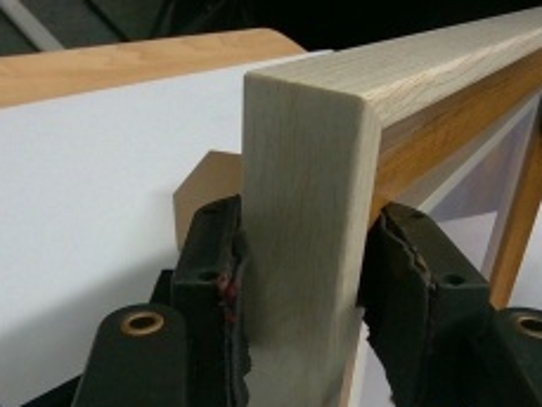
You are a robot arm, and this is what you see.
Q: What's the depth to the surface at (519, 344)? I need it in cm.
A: roughly 6 cm
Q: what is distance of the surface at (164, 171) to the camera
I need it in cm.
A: roughly 34 cm
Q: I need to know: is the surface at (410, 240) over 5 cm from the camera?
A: yep
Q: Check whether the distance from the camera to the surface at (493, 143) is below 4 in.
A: nope
